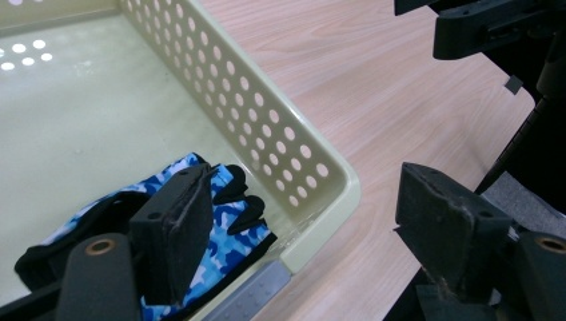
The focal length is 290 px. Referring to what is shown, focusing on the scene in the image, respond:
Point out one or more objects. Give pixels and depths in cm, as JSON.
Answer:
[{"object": "glove", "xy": [230, 232], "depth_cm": 16.9}, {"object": "basket", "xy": [314, 175], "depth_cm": 18.2}]

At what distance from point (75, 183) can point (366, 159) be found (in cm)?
23.8

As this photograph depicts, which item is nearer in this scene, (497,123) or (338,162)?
(338,162)

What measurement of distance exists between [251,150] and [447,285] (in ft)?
0.547

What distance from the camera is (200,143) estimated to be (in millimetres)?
236

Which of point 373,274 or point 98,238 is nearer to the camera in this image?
point 98,238

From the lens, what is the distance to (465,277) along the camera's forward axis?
0.068 meters

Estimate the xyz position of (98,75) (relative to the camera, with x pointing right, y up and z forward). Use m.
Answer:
(-0.153, 0.070, 0.237)

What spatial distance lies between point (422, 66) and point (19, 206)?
1.454ft

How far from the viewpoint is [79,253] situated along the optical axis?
61mm

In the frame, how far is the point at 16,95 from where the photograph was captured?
0.209m

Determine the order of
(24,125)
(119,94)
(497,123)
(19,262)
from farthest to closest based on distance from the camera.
(497,123) → (119,94) → (24,125) → (19,262)

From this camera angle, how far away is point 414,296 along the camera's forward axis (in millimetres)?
343

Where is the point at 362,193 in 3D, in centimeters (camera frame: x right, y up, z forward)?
(7.2, -2.9, 26.2)

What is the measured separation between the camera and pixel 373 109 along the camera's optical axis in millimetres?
322

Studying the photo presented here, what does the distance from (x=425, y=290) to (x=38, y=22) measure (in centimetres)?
47.8

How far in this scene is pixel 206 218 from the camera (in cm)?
9.1

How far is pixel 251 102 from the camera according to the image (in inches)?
7.60
